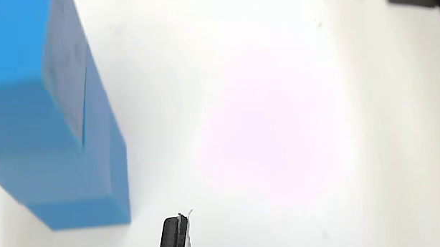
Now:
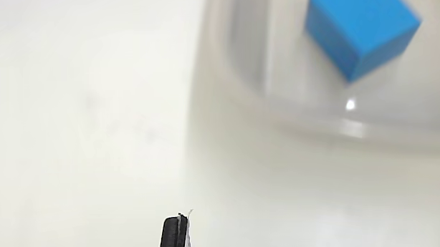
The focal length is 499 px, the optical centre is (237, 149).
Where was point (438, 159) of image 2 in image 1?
out of view
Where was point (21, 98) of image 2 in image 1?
out of view
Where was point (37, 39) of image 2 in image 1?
out of view
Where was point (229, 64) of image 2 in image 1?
out of view
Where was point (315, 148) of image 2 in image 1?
out of view
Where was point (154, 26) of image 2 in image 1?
out of view
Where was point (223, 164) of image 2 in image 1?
out of view
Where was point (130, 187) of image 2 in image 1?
out of view
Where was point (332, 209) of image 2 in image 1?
out of view
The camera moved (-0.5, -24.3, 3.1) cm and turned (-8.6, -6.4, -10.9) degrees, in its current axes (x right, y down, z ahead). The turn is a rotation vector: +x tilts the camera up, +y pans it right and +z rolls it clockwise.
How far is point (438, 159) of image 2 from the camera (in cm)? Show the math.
Same point in image 1: out of view, so can't triangulate
Depth by eye ≈ 30.7 cm
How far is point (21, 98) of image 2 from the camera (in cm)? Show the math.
Same point in image 1: out of view, so can't triangulate
Depth by eye ≈ 32.3 cm
